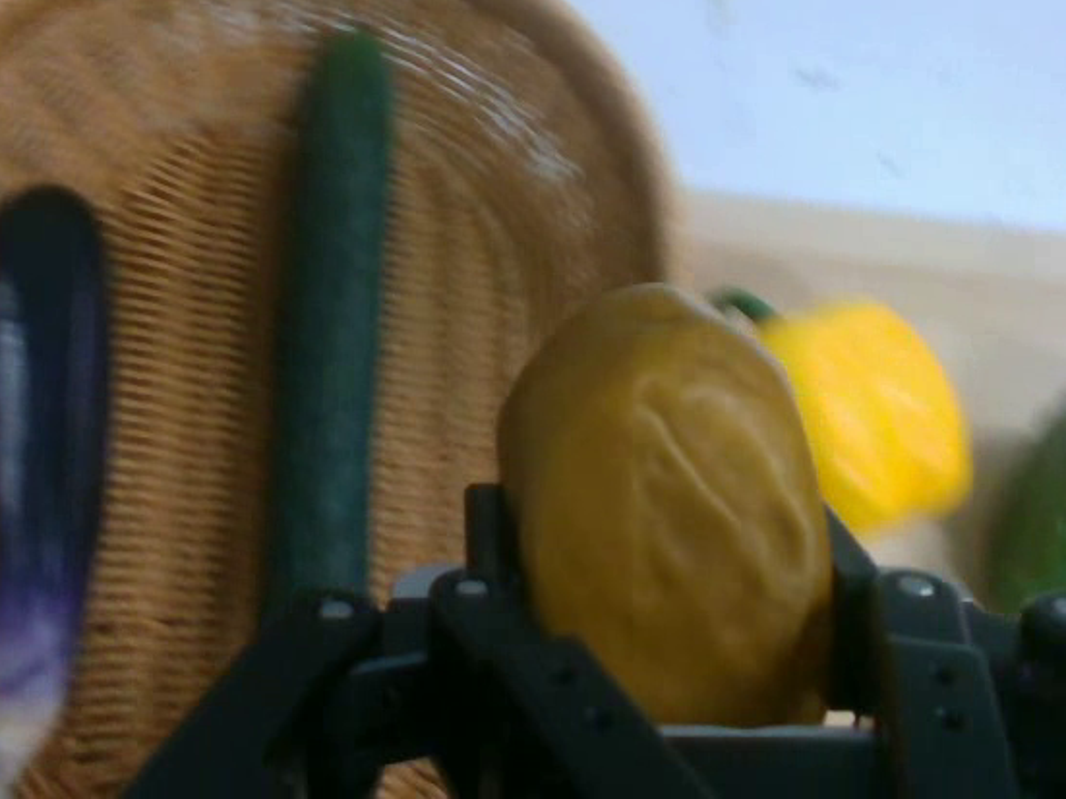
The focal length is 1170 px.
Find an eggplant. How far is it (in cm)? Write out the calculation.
Location: (45, 262)
Edge pixels: (30, 759), (53, 189)
Apparent span = sqrt((53 - 30)**2 + (759 - 189)**2) = 570 px
Actual span ~ 17.9 cm
Distance from the camera = focal length * actual span / apparent span = 1170 * 17.9 / 570 = 36.7 cm
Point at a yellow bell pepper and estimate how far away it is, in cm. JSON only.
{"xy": [875, 393], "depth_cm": 37.1}
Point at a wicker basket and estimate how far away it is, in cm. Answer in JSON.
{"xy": [126, 68], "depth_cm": 41.8}
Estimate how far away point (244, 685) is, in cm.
11.7
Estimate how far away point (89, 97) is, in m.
0.415
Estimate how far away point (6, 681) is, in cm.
35.3
